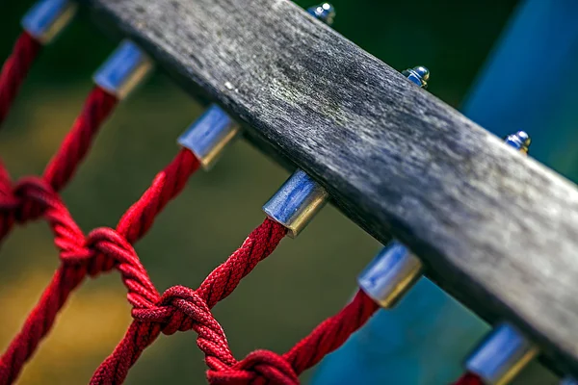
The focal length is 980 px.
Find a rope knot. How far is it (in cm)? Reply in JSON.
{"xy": [178, 311], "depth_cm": 61.2}
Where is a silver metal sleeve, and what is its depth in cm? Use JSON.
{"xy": [296, 202], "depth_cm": 59.6}
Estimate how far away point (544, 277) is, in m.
0.51
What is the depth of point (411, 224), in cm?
53.6
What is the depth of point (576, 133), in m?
0.78
